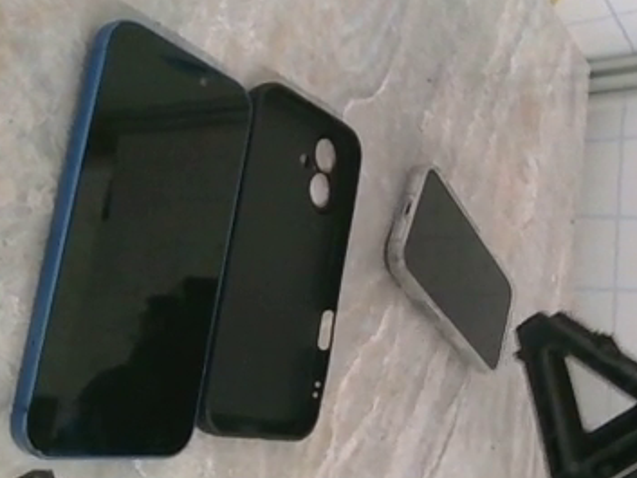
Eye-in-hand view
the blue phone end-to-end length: 15 centimeters.
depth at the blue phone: 24 centimeters.
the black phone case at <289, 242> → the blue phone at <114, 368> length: 11 centimeters.
